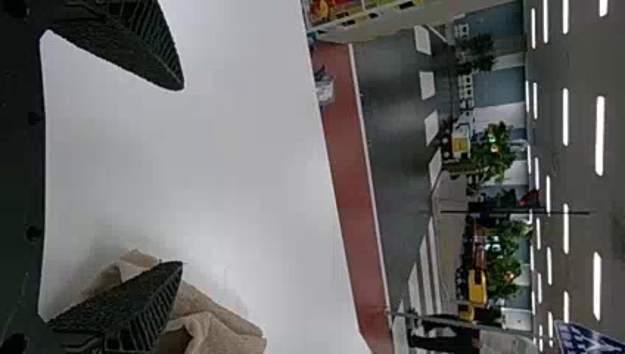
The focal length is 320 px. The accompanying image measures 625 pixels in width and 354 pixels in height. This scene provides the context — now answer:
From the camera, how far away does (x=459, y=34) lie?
40.728 ft

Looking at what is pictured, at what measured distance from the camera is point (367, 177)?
3450mm

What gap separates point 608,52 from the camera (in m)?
4.75

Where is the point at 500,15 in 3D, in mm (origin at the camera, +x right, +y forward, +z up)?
(6876, 11572, 5867)

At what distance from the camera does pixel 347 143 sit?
3131 millimetres

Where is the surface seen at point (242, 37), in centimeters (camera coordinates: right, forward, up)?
(-9.4, 42.5, 18.4)

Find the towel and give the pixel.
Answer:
(214,335)

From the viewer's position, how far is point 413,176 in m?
5.30

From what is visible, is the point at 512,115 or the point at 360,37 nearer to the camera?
the point at 360,37

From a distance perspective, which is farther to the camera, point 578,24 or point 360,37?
point 578,24

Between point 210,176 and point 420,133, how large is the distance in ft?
20.39

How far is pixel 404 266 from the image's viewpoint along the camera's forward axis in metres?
4.43

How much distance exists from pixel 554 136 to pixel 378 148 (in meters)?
7.11

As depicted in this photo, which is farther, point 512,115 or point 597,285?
point 512,115

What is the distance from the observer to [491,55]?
39.635 feet

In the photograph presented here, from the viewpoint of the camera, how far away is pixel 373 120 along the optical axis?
3733mm

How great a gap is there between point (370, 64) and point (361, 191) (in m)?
1.54

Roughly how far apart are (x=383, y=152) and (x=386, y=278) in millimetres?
1513
